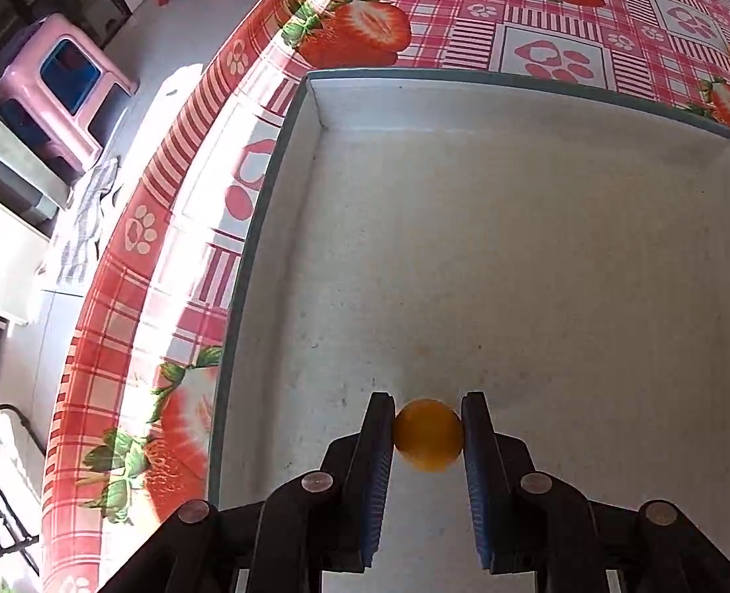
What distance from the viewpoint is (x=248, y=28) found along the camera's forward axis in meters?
0.16

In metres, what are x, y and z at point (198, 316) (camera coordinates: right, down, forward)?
(-0.070, 0.008, 0.160)

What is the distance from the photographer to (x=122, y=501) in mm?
131

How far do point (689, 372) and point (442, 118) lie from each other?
0.516ft

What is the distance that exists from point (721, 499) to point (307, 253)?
207mm

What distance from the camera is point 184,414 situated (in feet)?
0.49

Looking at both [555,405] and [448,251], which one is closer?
[555,405]

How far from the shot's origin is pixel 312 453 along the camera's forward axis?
0.14 metres

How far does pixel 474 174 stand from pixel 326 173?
6.7 cm

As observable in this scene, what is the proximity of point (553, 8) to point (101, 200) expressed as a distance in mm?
1175

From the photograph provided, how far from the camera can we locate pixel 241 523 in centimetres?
7.1

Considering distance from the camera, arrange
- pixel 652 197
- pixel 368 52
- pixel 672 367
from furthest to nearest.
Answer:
pixel 368 52 → pixel 652 197 → pixel 672 367

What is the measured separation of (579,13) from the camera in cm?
20.9

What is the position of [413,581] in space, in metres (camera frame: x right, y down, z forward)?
(0.013, 0.102, 0.120)

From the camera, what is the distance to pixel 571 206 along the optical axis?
157 mm

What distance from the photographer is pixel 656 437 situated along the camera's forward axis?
12.0cm

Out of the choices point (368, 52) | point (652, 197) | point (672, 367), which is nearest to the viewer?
point (672, 367)

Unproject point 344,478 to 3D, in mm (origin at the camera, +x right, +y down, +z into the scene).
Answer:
(-5, 39, 83)

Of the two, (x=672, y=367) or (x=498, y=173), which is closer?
(x=672, y=367)

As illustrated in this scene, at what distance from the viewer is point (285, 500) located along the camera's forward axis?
73mm

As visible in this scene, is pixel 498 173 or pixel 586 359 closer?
pixel 586 359

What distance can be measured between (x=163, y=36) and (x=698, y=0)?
5.664 feet

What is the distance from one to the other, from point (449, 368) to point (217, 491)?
3.61 inches
